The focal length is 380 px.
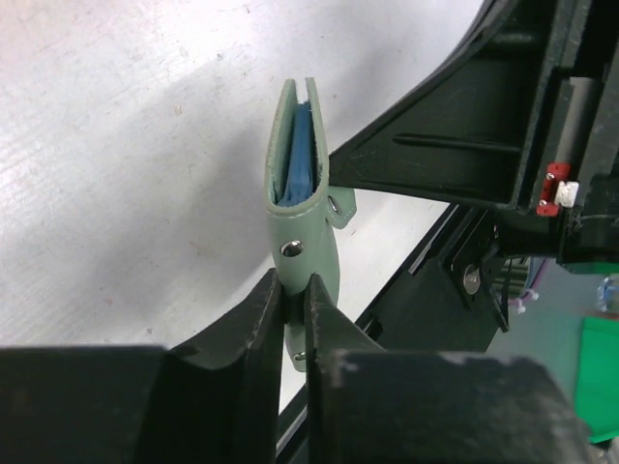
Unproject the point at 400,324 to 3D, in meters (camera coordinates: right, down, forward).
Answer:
(0.080, 0.076, 0.327)

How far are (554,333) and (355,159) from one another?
494 millimetres

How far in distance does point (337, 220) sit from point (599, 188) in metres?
0.258

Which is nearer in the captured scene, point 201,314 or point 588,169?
point 588,169

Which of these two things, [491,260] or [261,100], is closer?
[261,100]

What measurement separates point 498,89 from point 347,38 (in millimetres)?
168

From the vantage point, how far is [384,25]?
30.4 centimetres

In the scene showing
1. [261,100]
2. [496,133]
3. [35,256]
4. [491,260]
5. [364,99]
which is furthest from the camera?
[491,260]

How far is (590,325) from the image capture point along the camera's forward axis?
0.573 metres

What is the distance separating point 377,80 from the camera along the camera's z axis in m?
0.300

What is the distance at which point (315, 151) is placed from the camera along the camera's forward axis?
0.130m

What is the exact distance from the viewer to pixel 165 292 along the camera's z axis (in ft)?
0.687

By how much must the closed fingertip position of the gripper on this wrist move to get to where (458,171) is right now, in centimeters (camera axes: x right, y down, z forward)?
(6.9, -4.4, 1.0)

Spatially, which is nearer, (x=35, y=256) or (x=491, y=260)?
(x=35, y=256)

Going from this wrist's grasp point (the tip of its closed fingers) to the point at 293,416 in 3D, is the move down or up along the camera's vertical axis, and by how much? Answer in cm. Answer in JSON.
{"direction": "down", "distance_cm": 10.8}

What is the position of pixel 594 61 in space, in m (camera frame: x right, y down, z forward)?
(0.103, -0.063, 0.135)

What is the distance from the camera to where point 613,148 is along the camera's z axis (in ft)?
0.421

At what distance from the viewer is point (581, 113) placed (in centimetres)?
13.0

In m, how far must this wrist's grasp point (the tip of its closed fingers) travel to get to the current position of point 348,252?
0.143

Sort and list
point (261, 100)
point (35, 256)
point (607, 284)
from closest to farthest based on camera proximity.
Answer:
point (35, 256) < point (261, 100) < point (607, 284)

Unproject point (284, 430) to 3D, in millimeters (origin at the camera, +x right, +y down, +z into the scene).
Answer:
(-16, 133, 260)

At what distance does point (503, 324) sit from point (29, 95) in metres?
0.402

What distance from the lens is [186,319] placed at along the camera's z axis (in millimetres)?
216

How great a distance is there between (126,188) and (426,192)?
148mm

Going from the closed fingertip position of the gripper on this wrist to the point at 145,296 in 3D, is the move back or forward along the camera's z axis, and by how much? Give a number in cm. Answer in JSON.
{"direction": "forward", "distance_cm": 5.4}

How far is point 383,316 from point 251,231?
0.143 metres

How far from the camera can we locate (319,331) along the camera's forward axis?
8.8cm
